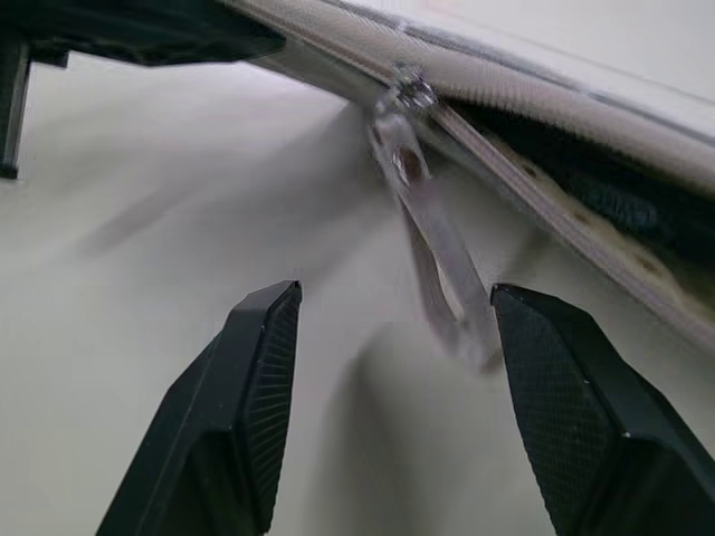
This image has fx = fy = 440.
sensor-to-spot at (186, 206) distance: 16.8 cm
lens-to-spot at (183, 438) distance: 5.9 cm
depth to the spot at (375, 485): 9.7 cm
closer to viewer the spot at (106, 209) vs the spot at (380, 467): The spot at (380, 467)
